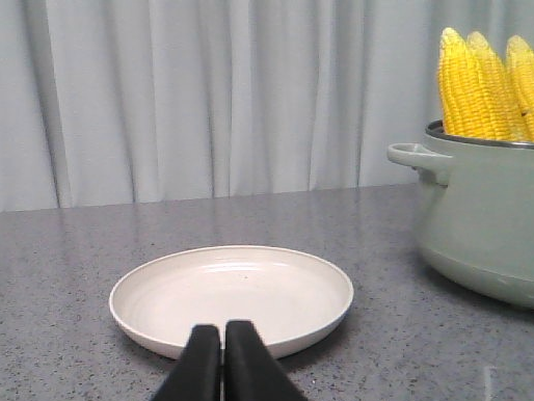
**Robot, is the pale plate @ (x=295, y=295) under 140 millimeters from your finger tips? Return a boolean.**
false

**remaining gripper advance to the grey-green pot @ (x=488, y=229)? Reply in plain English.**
The forward offset of the grey-green pot @ (x=488, y=229) from the gripper's fingertips along the gripper's axis is 26.1 centimeters.

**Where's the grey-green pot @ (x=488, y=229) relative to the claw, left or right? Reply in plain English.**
Measured against the claw, the grey-green pot @ (x=488, y=229) lies right.

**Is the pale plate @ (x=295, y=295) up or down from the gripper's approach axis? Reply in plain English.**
In the gripper's own frame, pointing straight at the pale plate @ (x=295, y=295) requires the gripper to move down.

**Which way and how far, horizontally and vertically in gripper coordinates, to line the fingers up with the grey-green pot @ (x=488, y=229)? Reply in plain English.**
The sideways and vertical offset from the gripper's axis to the grey-green pot @ (x=488, y=229) is 20.8 centimeters to the right and 7.4 centimeters down.

